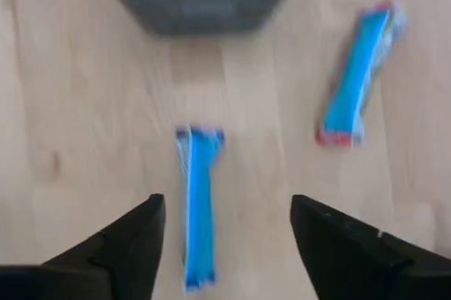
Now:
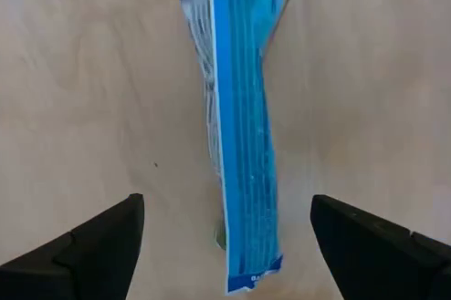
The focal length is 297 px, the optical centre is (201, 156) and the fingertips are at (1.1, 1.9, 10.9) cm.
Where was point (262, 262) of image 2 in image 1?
[205, 272]
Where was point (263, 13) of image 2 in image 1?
[211, 150]
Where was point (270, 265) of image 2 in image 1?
[209, 276]
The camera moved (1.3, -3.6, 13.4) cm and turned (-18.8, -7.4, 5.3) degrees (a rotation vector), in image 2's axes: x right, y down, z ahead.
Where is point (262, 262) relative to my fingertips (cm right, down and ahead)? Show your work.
Match in image 1: (205, 272)
Lens distortion: small
Without the rotation = (205, 272) rotated by (18.8, 7.4, -5.3) degrees = (248, 167)
Disparity in y = 167 - 262 = -95 px
Pixels from centre = 167 - 156 = 11 px
Depth = (focal length × move down - pixels from centre × move ahead) / disparity = (297 × (-3.6) - 11 × 13.4) / (-95) = (-1069.2 - 147.4) / (-95) = -1216.6 / (-95) = 12.8 cm
Right of the camera = (x - centre x) × depth / focal length = (262 - 201) × 12.8 / 297 = 2.6 cm
Down from the camera = (y - centre y) × depth / focal length = (262 - 156) × 12.8 / 297 = 4.6 cm
From the fingertips = (right, down, depth) - fingertips = (2.6, 4.6, 12.8) - (1.1, 1.9, 10.9) = (1.5, 2.7, 1.9) cm
Between the fingers? no
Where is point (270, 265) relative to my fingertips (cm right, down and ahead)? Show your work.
Match in image 1: (209, 276)
Lens distortion: small
Without the rotation = (209, 276) rotated by (18.8, 7.4, -5.3) degrees = (252, 171)
Disparity in y = 171 - 265 = -94 px
Pixels from centre = 171 - 156 = 15 px
Depth = (focal length × move down - pixels from centre × move ahead) / disparity = (297 × (-3.6) - 15 × 13.4) / (-94) = (-1069.2 - 201) / (-94) = -1270.2 / (-94) = 13.5 cm
Right of the camera = (x - centre x) × depth / focal length = (270 - 201) × 13.5 / 297 = 3.1 cm
Down from the camera = (y - centre y) × depth / focal length = (265 - 156) × 13.5 / 297 = 5.0 cm
From the fingertips = (right, down, depth) - fingertips = (3.1, 5.0, 13.5) - (1.1, 1.9, 10.9) = (2.0, 3.1, 2.6) cm
Between the fingers? no
